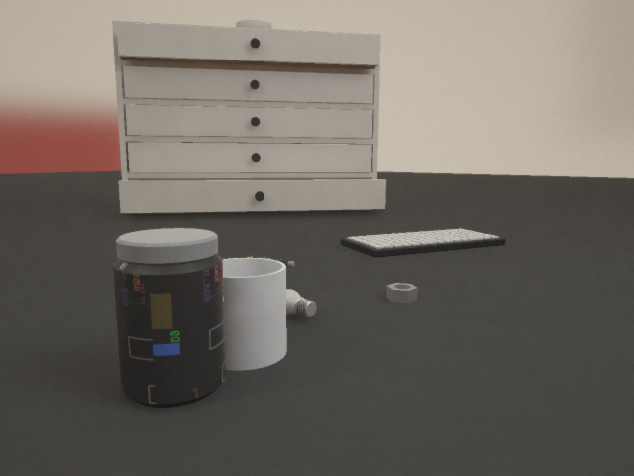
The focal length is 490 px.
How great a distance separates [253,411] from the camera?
33.7 centimetres

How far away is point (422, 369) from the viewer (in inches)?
15.91

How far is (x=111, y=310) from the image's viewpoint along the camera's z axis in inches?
21.67

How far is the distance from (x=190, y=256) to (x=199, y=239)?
1.4cm

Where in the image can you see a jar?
[169, 315]

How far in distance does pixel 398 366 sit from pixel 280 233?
0.71 metres

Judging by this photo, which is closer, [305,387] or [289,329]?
[305,387]

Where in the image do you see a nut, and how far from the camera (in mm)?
(401, 293), 580 mm

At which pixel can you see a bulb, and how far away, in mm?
(298, 304), 515 mm

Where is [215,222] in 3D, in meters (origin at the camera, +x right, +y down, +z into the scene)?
(-0.264, -0.040, 1.265)

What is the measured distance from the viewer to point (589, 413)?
33.7 centimetres

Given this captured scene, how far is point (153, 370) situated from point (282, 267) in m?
0.14

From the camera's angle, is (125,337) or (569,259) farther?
(569,259)

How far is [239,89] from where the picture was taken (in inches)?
56.92

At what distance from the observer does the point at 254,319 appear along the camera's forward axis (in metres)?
0.40

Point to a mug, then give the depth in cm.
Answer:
(254, 312), 39.5 cm

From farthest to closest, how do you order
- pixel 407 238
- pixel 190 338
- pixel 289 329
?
1. pixel 407 238
2. pixel 289 329
3. pixel 190 338

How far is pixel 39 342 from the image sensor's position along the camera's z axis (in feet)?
1.50

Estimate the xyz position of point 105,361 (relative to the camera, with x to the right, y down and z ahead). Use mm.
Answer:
(-181, 106, 416)

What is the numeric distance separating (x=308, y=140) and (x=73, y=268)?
2.994ft

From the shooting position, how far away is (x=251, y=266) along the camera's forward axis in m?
0.46
